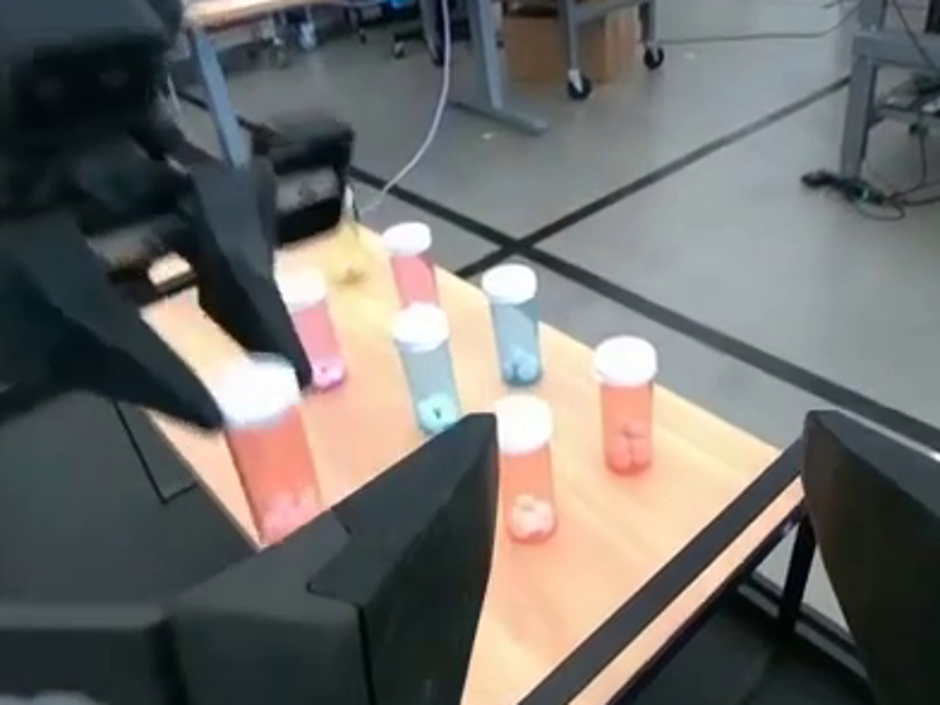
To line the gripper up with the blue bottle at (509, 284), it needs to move 43 mm to the left.
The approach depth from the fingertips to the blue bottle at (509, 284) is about 270 mm.
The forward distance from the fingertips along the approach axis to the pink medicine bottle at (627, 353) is 204 mm.
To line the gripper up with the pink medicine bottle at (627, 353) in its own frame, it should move 11 mm to the right and 77 mm down.
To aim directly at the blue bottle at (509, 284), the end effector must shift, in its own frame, down.
